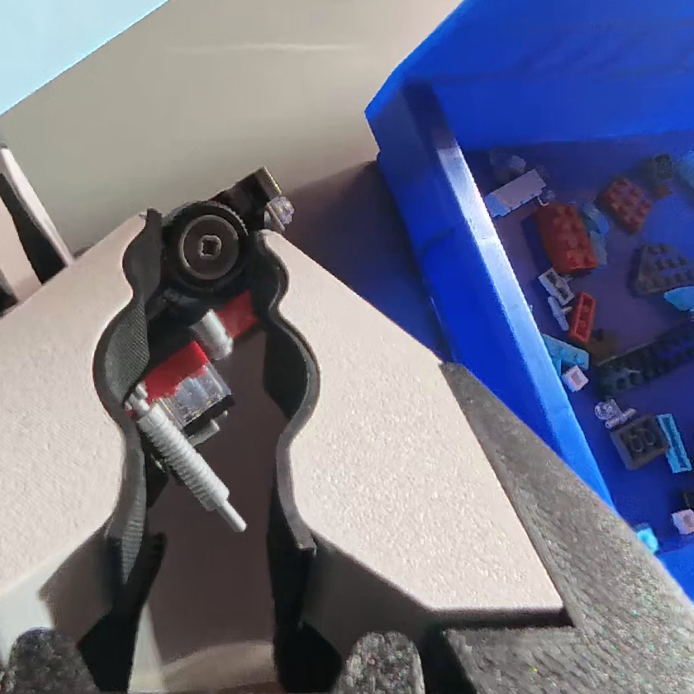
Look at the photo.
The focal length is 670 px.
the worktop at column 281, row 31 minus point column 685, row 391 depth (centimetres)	-4.8
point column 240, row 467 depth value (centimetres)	22.9
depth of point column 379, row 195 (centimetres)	29.3
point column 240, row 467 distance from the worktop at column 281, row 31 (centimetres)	19.6
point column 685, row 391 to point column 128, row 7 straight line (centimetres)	29.9
